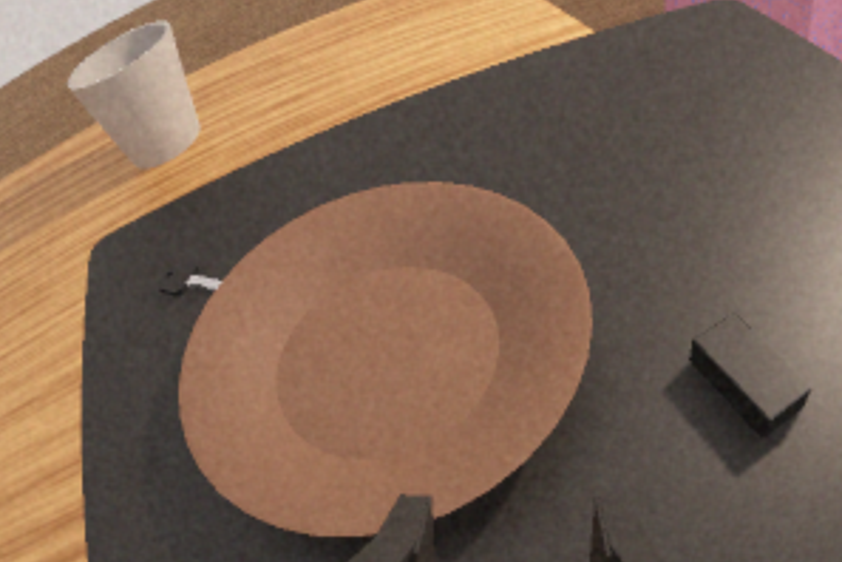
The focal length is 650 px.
gripper to the cup at (x=140, y=95) move?? left right up down fwd back
A: 23 cm left / 13 cm up / 25 cm forward
B: 23 cm right / 13 cm down / 25 cm forward
C: 23 cm right / 13 cm up / 25 cm forward
D: 23 cm left / 13 cm down / 25 cm forward
Answer:
A
gripper to the key at (x=185, y=279) move?? left right up down fwd back
A: 17 cm right / 2 cm down / 18 cm forward
B: 17 cm left / 2 cm up / 18 cm forward
C: 17 cm right / 2 cm up / 18 cm forward
D: 17 cm left / 2 cm down / 18 cm forward
Answer:
B
gripper to the block at (x=749, y=376) move?? left right up down fwd back
A: 8 cm left / 1 cm up / 9 cm forward
B: 8 cm right / 1 cm up / 9 cm forward
Answer:
B
gripper to the point at (x=318, y=225) move?? left right up down fwd back
A: 9 cm left / 5 cm down / 17 cm forward
B: 9 cm left / 5 cm up / 17 cm forward
C: 9 cm right / 5 cm down / 17 cm forward
D: 9 cm right / 5 cm up / 17 cm forward
Answer:
B
gripper to the point at (x=43, y=282) move?? left right up down fwd back
A: 29 cm right / 2 cm up / 21 cm forward
B: 29 cm left / 2 cm up / 21 cm forward
Answer:
B
how far left or right do the fingers have to go to be in line with the plate at (x=384, y=356)
A: 5 cm left
B: 5 cm right
Answer:
A
Would the hand remain short of the plate at (x=384, y=356) following a 30 cm forward move along its axis?
A: Yes
B: No
Answer:
B
